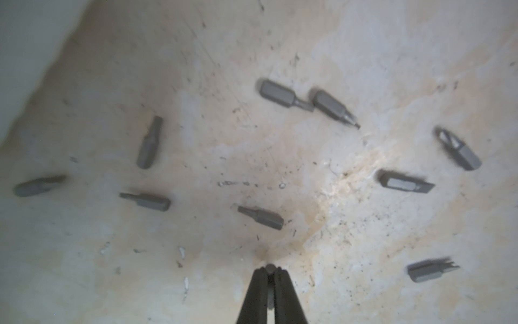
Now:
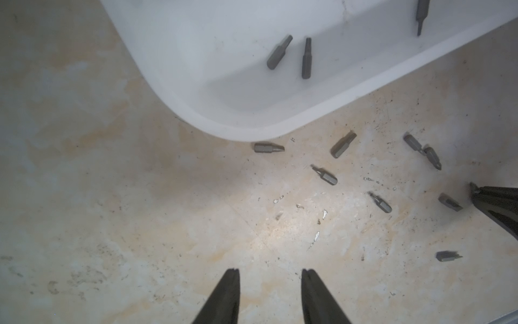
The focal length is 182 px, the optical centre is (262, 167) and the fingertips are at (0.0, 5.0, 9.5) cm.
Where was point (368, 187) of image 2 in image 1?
[233, 195]
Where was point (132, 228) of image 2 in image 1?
out of view
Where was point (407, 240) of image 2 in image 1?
[341, 259]
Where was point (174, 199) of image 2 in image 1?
out of view
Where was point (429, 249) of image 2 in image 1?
[390, 264]
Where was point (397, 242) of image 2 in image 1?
[324, 266]
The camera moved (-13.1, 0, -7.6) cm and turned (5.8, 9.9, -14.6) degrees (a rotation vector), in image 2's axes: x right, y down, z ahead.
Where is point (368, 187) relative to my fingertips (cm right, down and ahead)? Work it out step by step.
Match in image 1: (233, 195)
Lens distortion: small
Corrected for the turn = (233, 195) rotated by (-5.8, -9.9, 14.6) degrees = (190, 203)
Disparity in x = 190 - 368 = -178 px
Pixels from centre = 190 - 262 = -72 px
Depth = (focal length · move right - pixels from centre · move ahead) / disparity = (182 · (-13.1) - (-72) · (-7.6)) / (-178) = (-2384.2 - 547.2) / (-178) = -2931.4 / (-178) = 16.5 cm
Right of the camera = (x - centre x) · depth / focal length = (368 - 262) · 16.5 / 182 = 9.6 cm
Down from the camera = (y - centre y) · depth / focal length = (187 - 167) · 16.5 / 182 = 1.8 cm
Offset = (right, down, depth) - fingertips = (9.6, 1.8, 16.5) - (0.0, 5.0, 9.5) = (9.6, -3.2, 7.0) cm
Would the fingertips close on that exact spot? no
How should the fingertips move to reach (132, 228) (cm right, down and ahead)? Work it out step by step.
Match in image 1: out of view, so can't triangulate
Estimated depth ≈ 15.1 cm
Right of the camera ≈ -10.9 cm
Down from the camera ≈ 4.7 cm
Offset = (right, down, depth) - fingertips = (-10.9, 4.7, 15.1) - (0.0, 5.0, 9.5) = (-10.9, -0.3, 5.6) cm
Would the fingertips close on that exact spot? no
